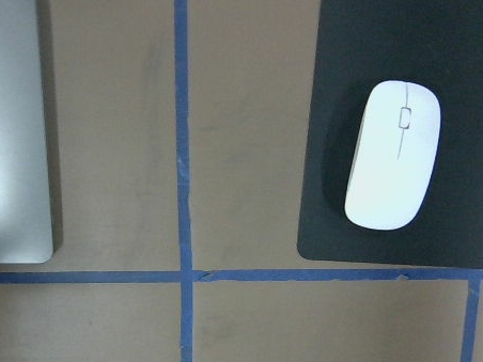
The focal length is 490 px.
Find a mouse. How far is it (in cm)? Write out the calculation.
Location: (394, 155)
Edge pixels: (378, 228), (411, 82)
Span in the image = √((411 - 378)² + (228 - 82)²) = 150 px
Physical span ≈ 11.1 cm
Depth = focal length · physical span / span in the image = 490 · 11.1 / 150 = 36.3 cm
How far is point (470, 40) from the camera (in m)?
0.369
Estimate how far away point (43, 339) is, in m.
0.420
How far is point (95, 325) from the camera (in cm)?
41.7
